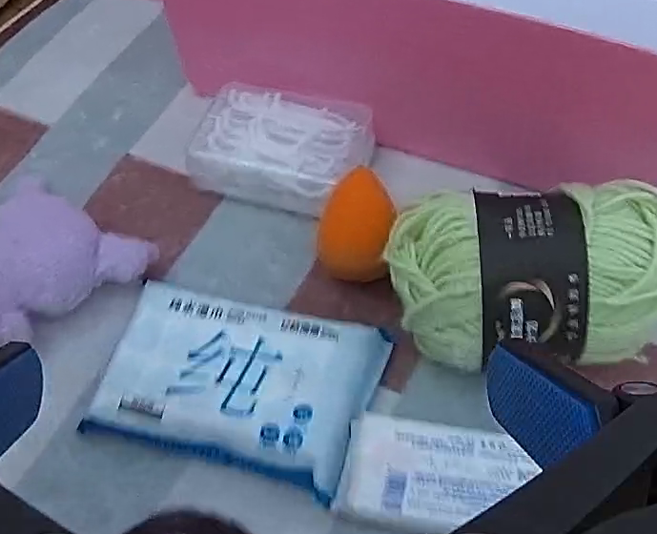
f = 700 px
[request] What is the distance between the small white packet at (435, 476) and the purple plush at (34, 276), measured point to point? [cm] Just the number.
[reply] 20.4
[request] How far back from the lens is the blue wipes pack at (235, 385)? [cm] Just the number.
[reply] 29.5
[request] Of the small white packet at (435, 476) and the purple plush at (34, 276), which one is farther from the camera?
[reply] purple plush
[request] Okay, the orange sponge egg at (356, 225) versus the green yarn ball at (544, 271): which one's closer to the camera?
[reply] green yarn ball
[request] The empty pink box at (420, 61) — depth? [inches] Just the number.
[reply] 12.7
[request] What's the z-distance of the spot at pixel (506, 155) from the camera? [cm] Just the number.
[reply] 35.1
